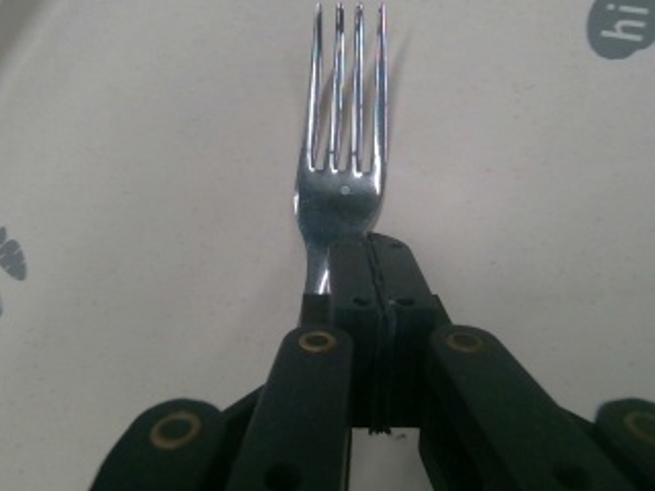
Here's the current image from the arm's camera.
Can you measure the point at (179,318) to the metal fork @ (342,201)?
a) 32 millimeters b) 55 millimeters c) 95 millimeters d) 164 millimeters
b) 55 millimeters
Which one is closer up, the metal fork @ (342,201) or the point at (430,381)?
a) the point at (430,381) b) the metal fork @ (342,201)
a) the point at (430,381)
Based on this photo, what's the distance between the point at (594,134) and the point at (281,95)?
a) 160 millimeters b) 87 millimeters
b) 87 millimeters
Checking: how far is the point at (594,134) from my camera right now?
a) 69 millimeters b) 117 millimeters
b) 117 millimeters
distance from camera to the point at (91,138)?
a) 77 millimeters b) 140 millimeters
b) 140 millimeters
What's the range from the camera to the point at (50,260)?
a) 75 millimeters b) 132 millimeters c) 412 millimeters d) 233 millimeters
b) 132 millimeters
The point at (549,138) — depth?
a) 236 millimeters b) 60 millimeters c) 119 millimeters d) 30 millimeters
c) 119 millimeters
